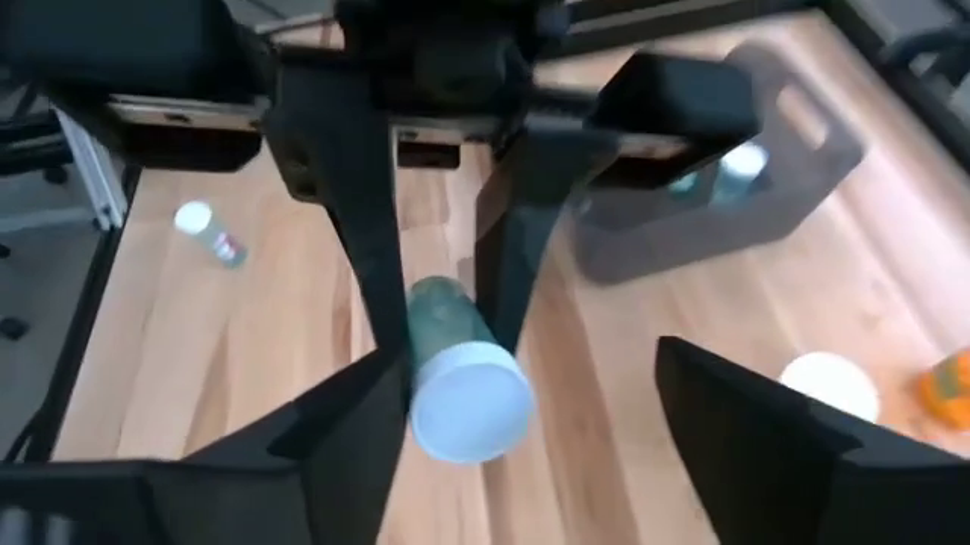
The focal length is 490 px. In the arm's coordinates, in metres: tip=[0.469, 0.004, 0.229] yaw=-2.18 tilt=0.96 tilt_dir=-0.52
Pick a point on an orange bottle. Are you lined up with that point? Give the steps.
Orange bottle: at (944, 380)
Going straight down, the gripper lands at: (564, 510)
Gap right in the image: about 0.222 m
Gap up in the image: about 0.057 m
Image right, in the arm's axes = (cos(yaw), sin(yaw)) = (cos(-2.18), sin(-2.18)) = (-0.572, -0.820)
Image up, in the arm's axes = (-sin(yaw), cos(yaw)) = (0.820, -0.572)
Move = gap right * image right + gap up * image up = 0.222 * (-0.572, -0.820) + 0.057 * (0.820, -0.572) = (-0.080, -0.215) m
New position = tip + move = (0.469, 0.004) + (-0.080, -0.215) = (0.389, -0.211) m
Length of the move = sqrt((-0.080)^2 + (-0.215)^2) = 0.229 m
Lined up (within 0.02 m)? 0.229 >= 0.02, so no
